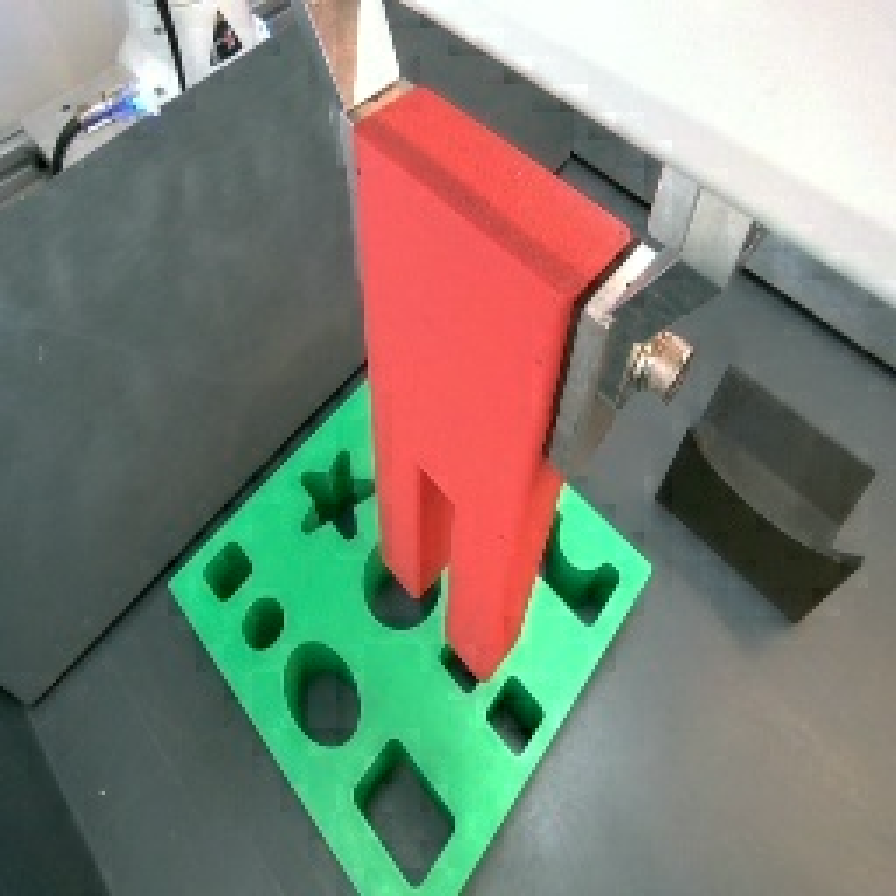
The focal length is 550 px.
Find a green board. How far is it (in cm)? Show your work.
Pixel: (418, 670)
Opposite edges: (210, 536), (547, 743)
Apparent size = sqrt((547 - 210)**2 + (743 - 536)**2) = 395 px
Real size ~ 23.9 cm
Depth = focal length * real size / apparent size = 550 * 23.9 / 395 = 33.3 cm
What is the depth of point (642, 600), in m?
0.402
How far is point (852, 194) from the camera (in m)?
0.061
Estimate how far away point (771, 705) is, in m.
0.370
